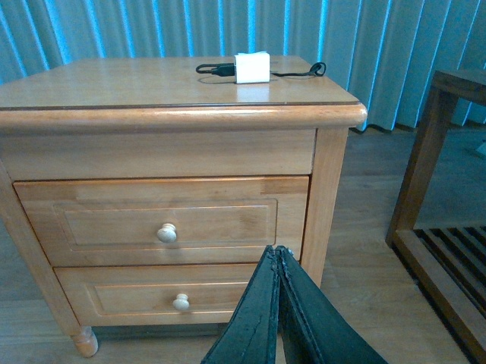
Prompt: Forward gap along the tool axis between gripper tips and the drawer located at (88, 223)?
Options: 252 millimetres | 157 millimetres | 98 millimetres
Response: 252 millimetres

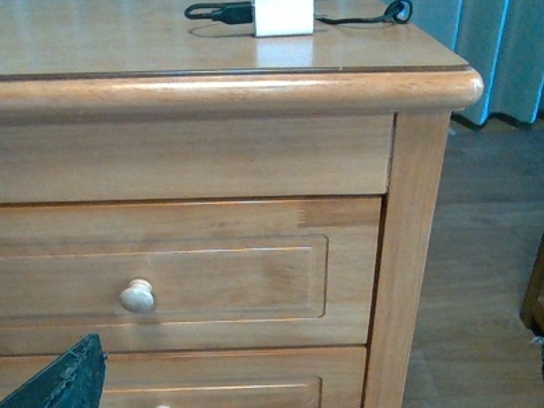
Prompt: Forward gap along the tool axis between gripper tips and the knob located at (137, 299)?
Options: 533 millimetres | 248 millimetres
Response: 248 millimetres

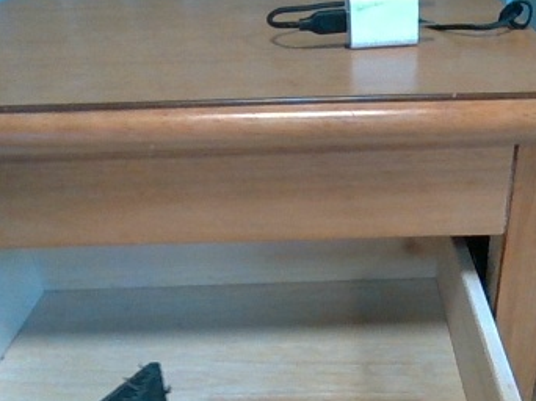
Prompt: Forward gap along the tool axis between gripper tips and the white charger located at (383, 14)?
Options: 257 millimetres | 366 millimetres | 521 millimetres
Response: 366 millimetres

